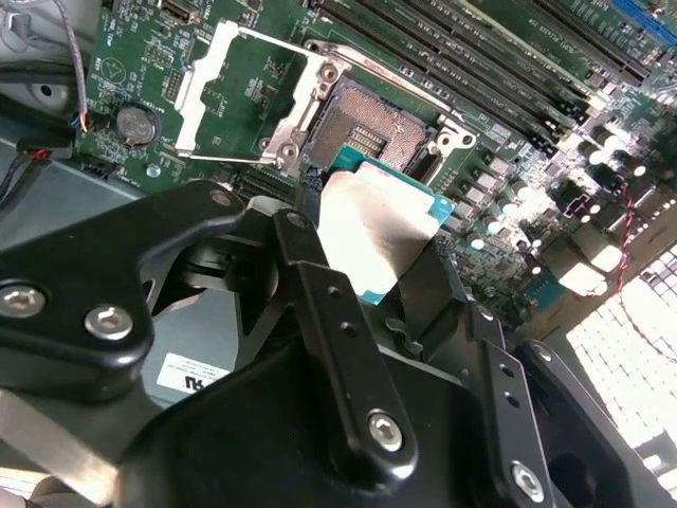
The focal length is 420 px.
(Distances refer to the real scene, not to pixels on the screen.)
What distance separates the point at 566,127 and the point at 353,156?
5.41 inches

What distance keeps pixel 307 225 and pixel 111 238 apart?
49 millimetres

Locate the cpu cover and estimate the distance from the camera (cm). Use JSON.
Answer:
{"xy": [200, 79], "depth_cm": 16.5}

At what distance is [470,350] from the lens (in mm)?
104

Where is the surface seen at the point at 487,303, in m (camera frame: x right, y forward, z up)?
(0.106, 0.295, -0.036)

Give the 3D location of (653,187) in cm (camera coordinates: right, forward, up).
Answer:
(17.4, 22.8, 3.5)

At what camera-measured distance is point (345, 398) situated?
6.4 cm

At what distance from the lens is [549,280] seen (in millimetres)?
275

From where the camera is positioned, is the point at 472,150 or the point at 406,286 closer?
the point at 406,286

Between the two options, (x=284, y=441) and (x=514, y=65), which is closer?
(x=284, y=441)

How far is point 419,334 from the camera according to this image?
0.137 meters

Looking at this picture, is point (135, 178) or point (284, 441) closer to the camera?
point (284, 441)

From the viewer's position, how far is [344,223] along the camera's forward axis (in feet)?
0.483

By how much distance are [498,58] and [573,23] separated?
0.035 metres

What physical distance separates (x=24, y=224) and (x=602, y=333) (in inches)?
12.13

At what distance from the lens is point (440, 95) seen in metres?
0.214

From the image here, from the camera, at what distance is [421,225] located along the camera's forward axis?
5.86 inches

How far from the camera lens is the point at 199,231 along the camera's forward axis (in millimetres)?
92
